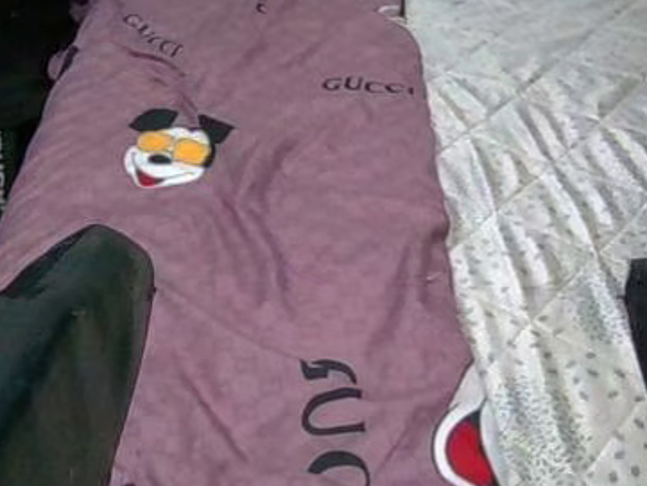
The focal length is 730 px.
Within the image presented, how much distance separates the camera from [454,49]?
2.871 ft

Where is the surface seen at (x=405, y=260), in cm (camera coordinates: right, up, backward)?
(6.5, -1.4, -57.8)

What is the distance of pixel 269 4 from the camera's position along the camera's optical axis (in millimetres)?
941

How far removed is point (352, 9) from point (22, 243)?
0.486 meters

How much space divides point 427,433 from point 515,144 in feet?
1.193

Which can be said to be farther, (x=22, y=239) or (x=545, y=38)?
(x=545, y=38)

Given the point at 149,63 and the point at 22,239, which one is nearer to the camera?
the point at 22,239

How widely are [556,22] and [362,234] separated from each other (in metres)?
0.473

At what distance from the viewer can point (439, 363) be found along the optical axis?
500mm

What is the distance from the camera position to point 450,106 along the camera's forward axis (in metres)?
0.783

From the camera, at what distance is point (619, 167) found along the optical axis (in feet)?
2.248

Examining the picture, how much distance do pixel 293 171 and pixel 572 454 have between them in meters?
0.352

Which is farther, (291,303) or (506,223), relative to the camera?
(506,223)

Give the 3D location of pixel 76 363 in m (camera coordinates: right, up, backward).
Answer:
(-0.025, -0.012, -0.075)

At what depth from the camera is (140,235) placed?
2.112 feet

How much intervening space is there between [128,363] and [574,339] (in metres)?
0.497

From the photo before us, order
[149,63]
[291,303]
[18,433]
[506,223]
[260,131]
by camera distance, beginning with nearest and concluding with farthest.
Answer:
[18,433] < [291,303] < [506,223] < [260,131] < [149,63]

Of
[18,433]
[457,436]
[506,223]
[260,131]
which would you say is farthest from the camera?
[260,131]

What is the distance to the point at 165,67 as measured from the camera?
2.817ft

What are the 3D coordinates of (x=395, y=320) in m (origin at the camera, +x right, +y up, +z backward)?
(0.052, -0.056, -0.533)

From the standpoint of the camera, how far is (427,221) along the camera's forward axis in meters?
0.615

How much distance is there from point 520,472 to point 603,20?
64.1 cm

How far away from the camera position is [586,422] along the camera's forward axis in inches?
19.22
